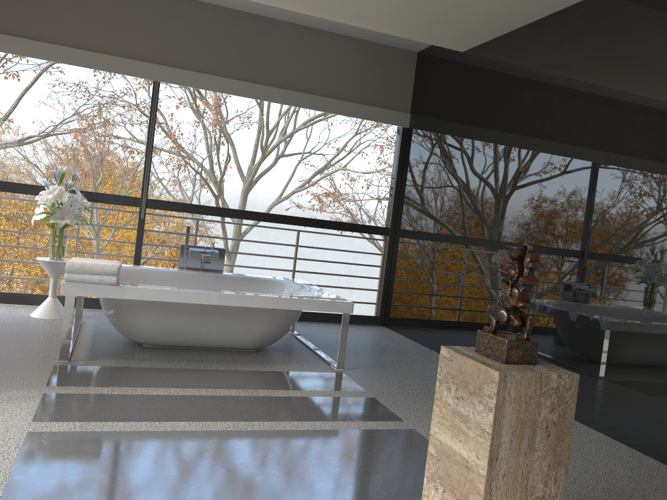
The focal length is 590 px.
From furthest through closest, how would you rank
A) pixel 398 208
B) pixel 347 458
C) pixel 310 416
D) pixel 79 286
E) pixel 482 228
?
1. pixel 398 208
2. pixel 482 228
3. pixel 79 286
4. pixel 310 416
5. pixel 347 458

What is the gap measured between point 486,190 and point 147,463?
3.50 metres

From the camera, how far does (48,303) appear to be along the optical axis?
4931 millimetres

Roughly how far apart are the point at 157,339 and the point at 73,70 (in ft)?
14.8

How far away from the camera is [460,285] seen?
516 centimetres

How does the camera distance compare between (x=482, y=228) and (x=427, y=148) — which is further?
(x=427, y=148)

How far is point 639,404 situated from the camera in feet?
11.0

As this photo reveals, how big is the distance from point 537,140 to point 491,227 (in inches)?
31.4

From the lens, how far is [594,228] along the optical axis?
3771 mm

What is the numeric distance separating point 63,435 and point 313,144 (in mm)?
5971

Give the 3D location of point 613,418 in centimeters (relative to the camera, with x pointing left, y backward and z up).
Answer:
(-164, -349, -99)

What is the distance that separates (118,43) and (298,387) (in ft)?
11.9

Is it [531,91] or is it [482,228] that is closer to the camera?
[531,91]

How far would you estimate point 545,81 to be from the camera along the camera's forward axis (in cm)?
435

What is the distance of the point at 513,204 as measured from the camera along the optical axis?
15.0 ft

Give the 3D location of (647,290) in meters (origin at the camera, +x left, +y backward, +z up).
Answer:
(-1.77, -3.36, -0.23)

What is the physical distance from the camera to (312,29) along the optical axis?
5.97m

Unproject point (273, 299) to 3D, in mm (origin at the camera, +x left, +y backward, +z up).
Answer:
(417, -4113, -345)

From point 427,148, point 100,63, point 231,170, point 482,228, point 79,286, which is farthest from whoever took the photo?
point 231,170

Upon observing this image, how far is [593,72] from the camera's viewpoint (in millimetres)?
3899

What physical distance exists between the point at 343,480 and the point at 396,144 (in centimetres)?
924

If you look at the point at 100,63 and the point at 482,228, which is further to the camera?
the point at 100,63

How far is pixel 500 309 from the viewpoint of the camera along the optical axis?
1883 mm
